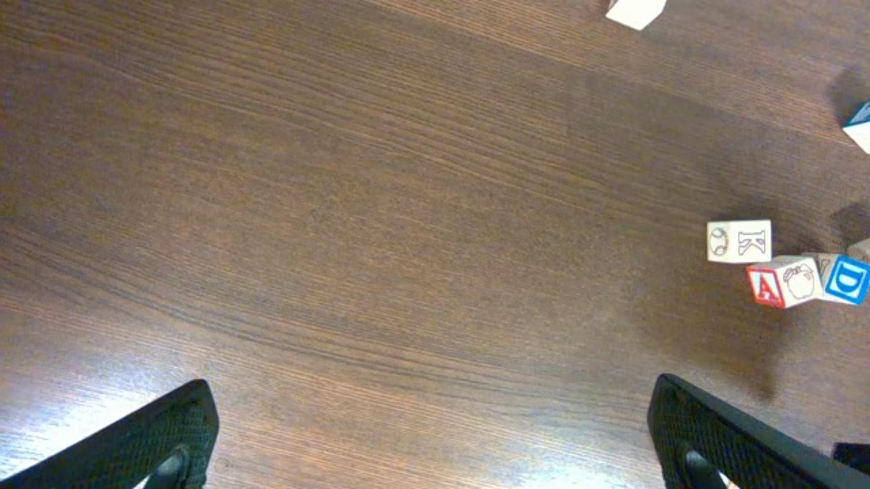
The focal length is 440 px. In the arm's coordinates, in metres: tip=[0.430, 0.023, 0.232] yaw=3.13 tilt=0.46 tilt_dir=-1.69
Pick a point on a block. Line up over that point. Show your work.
Block: pixel (738, 238)
Going straight down, the gripper lands at: (418, 292)
Error right in the picture ≈ 0.231 m
Error up in the picture ≈ 0.043 m
Picture right, in the arm's axes = (cos(yaw), sin(yaw)) = (cos(3.13), sin(3.13)) = (-1.000, 0.012)
Picture up, in the arm's axes = (-sin(yaw), cos(yaw)) = (-0.012, -1.000)
Move = error right × picture right + error up × picture up = 0.231 × (-1.000, 0.012) + 0.043 × (-0.012, -1.000) = (-0.232, -0.040) m
Target = tip + move = (0.430, 0.023) + (-0.232, -0.040) = (0.198, -0.017) m
Length of the move = √((-0.232)² + (-0.040)²) = 0.235 m
Lined up to begin with (within 0.02 m)? 0.235 ≥ 0.02, so no
